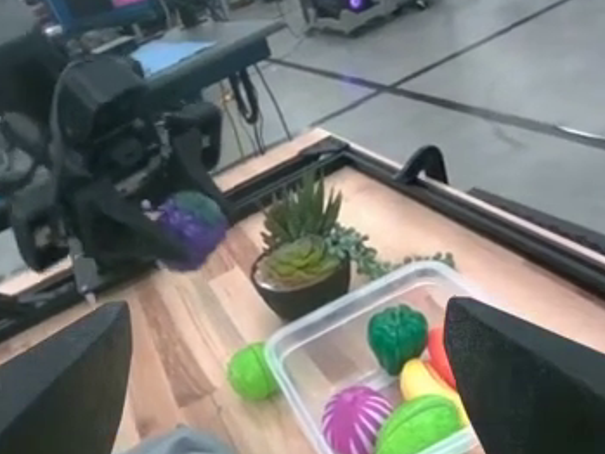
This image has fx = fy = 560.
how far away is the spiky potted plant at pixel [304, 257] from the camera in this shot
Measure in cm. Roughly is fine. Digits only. 54
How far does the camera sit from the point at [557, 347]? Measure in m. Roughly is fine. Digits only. 0.09
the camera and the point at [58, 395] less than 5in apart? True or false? true
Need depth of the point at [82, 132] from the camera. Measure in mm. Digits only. 365
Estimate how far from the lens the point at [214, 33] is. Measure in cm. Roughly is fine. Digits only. 131
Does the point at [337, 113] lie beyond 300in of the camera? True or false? false
